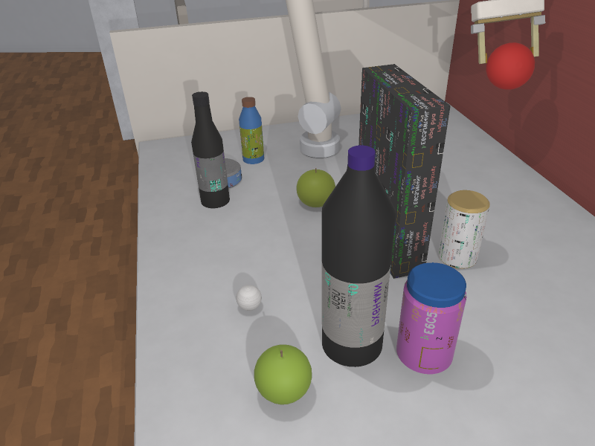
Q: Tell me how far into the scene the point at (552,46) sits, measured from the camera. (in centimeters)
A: 101.9 centimetres
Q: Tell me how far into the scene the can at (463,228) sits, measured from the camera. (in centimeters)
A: 81.7 centimetres
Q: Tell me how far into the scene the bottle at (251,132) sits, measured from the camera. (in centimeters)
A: 114.5 centimetres
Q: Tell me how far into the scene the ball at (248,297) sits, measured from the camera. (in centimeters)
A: 77.7 centimetres
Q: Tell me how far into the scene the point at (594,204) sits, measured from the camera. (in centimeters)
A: 97.8 centimetres
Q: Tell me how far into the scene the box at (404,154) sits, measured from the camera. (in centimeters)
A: 72.5 centimetres
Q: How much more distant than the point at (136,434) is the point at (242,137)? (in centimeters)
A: 53.0 centimetres
